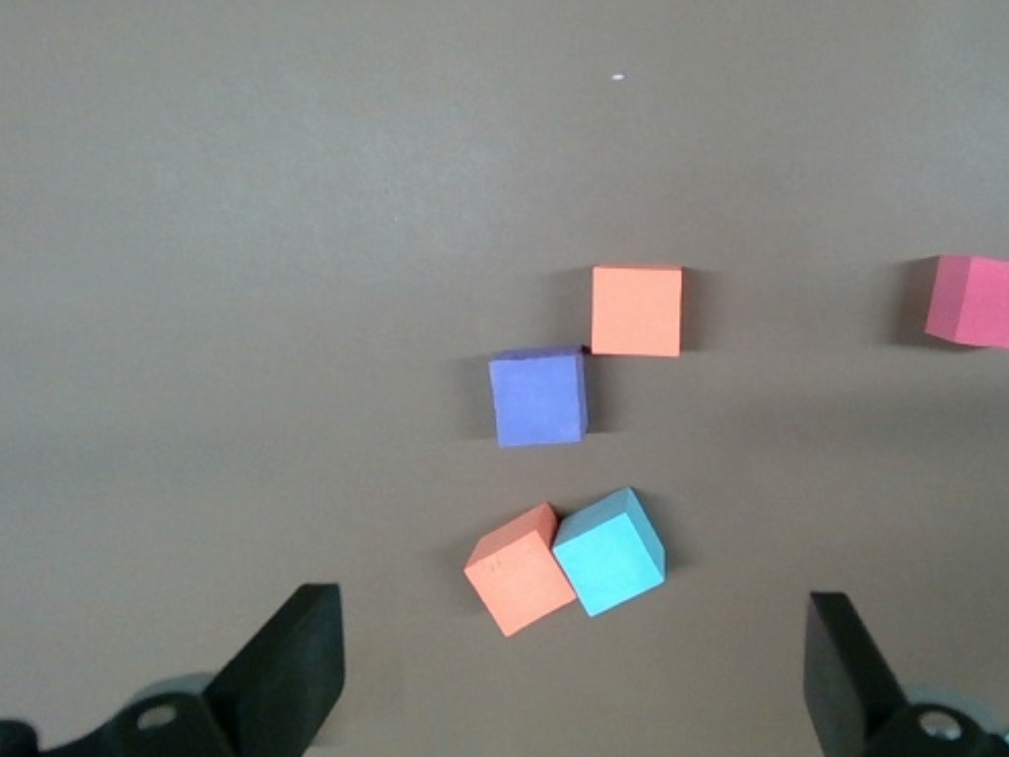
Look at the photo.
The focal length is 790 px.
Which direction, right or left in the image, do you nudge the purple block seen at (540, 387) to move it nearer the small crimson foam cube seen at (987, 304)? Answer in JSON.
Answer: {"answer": "right"}
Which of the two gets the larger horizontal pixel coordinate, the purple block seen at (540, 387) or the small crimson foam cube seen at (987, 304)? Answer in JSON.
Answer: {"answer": "the small crimson foam cube"}
